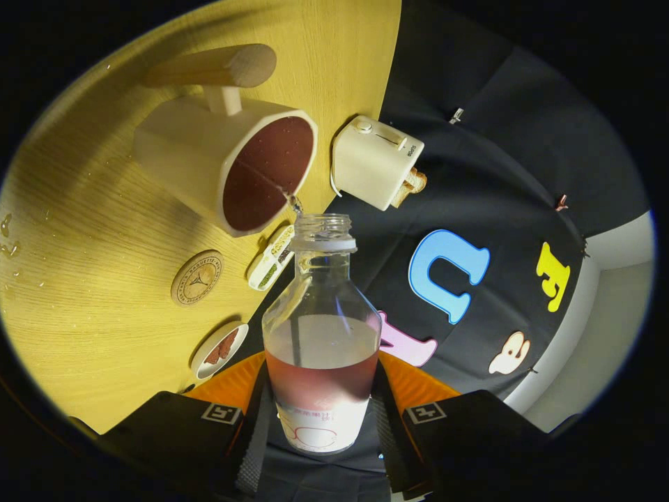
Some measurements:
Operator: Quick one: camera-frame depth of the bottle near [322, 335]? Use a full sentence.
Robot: In this image, the depth of the bottle near [322, 335] is roughly 92 millimeters.
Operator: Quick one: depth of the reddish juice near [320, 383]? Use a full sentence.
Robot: In this image, the depth of the reddish juice near [320, 383] is roughly 89 millimeters.
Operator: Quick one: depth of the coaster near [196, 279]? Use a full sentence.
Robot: In this image, the depth of the coaster near [196, 279] is roughly 269 millimeters.
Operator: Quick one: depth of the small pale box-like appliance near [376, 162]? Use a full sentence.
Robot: In this image, the depth of the small pale box-like appliance near [376, 162] is roughly 371 millimeters.
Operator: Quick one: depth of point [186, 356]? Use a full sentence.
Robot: In this image, the depth of point [186, 356] is roughly 353 millimeters.
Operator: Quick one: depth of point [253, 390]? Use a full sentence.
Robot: In this image, the depth of point [253, 390] is roughly 84 millimeters.
